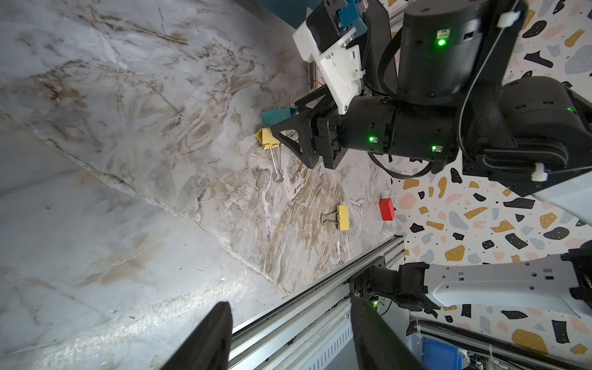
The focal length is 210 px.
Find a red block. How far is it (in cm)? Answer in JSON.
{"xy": [387, 210], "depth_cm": 62.6}
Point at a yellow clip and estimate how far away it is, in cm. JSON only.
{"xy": [264, 135], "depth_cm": 29.8}
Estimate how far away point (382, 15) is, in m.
0.573
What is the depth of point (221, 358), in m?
0.082
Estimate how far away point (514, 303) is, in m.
0.325
